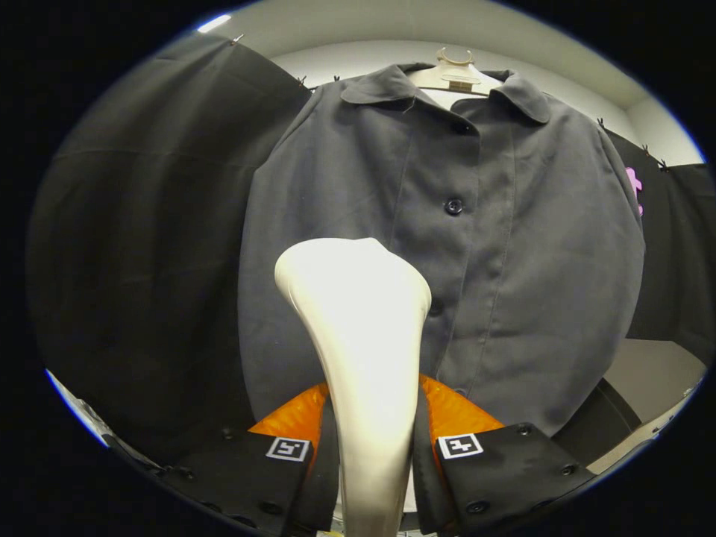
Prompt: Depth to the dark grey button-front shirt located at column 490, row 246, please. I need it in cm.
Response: Roughly 18.6 cm.

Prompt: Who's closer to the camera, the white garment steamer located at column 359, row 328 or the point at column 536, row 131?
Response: The white garment steamer located at column 359, row 328.

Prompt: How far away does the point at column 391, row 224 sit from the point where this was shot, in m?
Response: Roughly 0.211 m.

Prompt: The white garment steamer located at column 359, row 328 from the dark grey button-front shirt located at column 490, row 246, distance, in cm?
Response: Roughly 14.5 cm.

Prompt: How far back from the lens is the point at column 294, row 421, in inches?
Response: Roughly 3.3 in.

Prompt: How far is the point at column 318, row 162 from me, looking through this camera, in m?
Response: Roughly 0.228 m.

